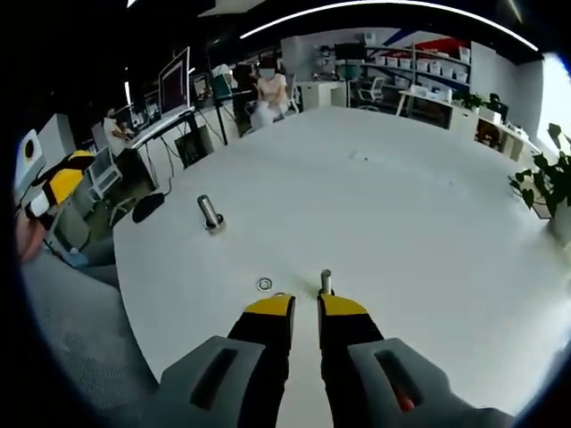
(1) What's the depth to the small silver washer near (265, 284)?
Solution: 21.8 cm
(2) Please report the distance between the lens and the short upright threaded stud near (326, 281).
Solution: 16.3 cm
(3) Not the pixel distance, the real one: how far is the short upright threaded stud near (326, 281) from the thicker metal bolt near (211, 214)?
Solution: 20.8 cm
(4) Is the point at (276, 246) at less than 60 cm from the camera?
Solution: Yep
